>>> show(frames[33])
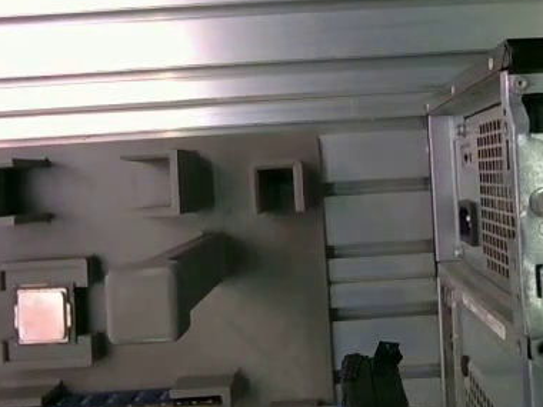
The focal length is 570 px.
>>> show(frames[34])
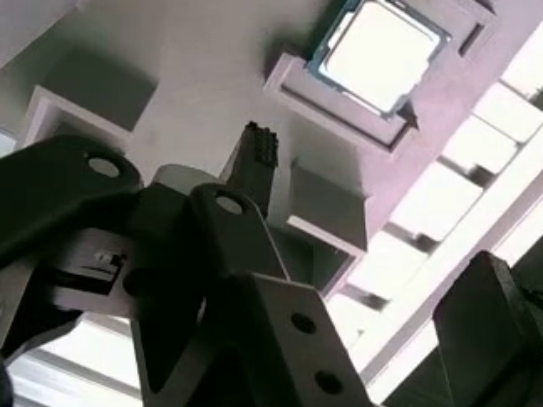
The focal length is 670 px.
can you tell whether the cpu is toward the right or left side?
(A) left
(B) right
B
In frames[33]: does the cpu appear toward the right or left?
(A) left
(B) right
A
